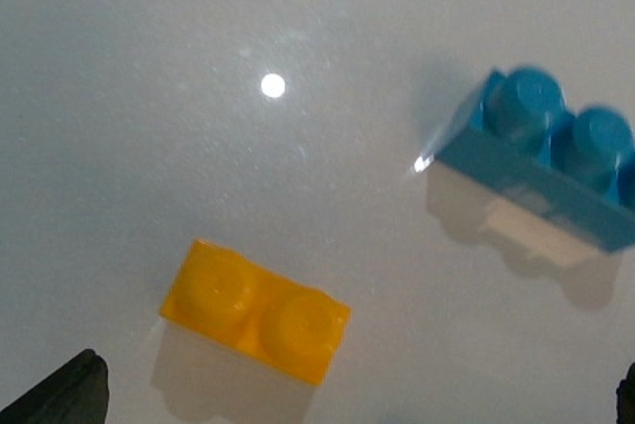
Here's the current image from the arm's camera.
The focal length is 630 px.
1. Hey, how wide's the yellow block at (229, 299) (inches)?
approx. 1.2 inches
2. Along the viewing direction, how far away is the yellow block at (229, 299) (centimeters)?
approx. 20.0 centimeters
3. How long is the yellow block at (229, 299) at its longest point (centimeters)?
approx. 5.7 centimeters
